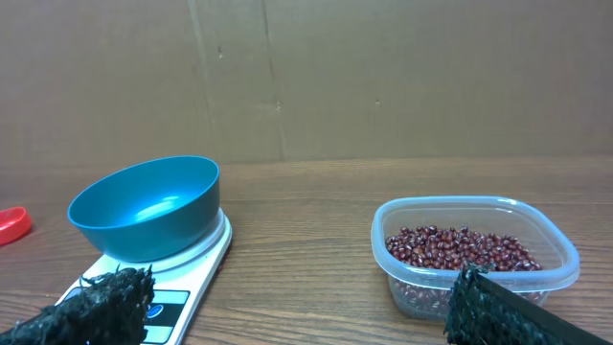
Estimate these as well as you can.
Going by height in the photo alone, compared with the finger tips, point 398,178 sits higher.
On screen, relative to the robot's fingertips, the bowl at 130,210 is higher.
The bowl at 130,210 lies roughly 401 millimetres from the fingertips.
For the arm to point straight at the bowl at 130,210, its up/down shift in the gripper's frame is 151 millimetres down.
